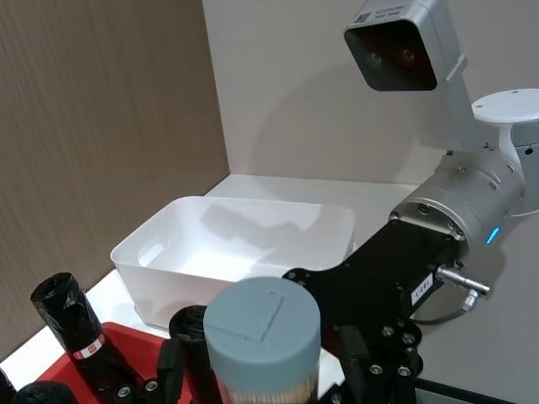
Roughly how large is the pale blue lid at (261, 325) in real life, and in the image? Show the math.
True size ≈ 4.7 cm
Opposite edges: (261, 277), (261, 392)
Apparent size = 392 - 277 = 115 px
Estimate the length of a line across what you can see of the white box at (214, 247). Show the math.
True size ≈ 30.4 cm
Opposite edges: (124, 281), (330, 205)
Apparent size = sqrt((330 - 124)^2 + (281 - 205)^2) = 220 px
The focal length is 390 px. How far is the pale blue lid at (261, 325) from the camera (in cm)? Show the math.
Depth = focal length * true size / apparent size = 390 * 4.7 / 115 = 15.9 cm
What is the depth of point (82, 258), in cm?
62.6
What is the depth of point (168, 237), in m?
0.624
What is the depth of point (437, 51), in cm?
17.9
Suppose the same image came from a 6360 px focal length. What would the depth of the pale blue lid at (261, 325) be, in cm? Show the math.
Depth = focal length * true size / apparent size = 6360 * 4.7 / 115 = 259.9 cm
